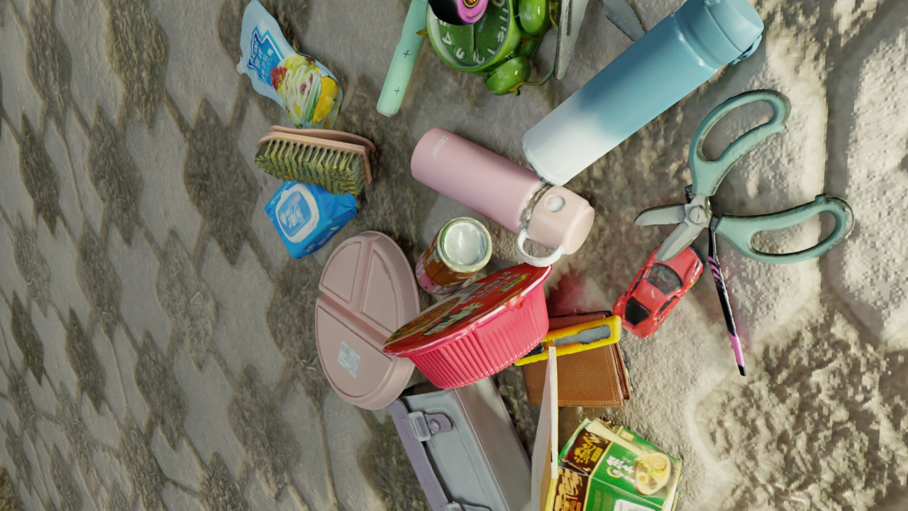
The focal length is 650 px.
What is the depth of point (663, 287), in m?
0.609
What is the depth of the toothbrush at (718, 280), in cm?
59.3
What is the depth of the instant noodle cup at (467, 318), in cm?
66.9
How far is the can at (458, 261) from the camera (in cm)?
70.4
